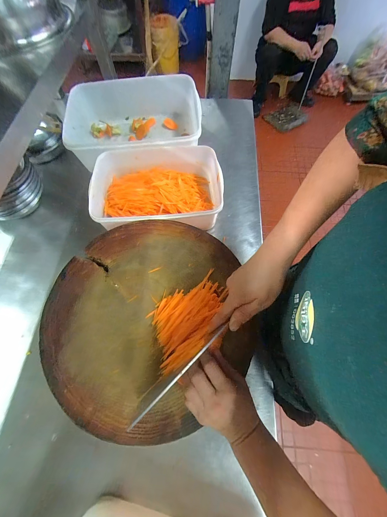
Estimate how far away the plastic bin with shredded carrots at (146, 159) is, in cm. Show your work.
Edges: (88, 190), (224, 189)
Real size ≈ 37.5 cm
Size in the image = √((224 - 88)² + (190 - 189)²) = 136 px
Focal length ≈ 200 px
Distance from the camera = focal length × real size / size in the image = 200 × 37.5 / 136 = 55.1 cm
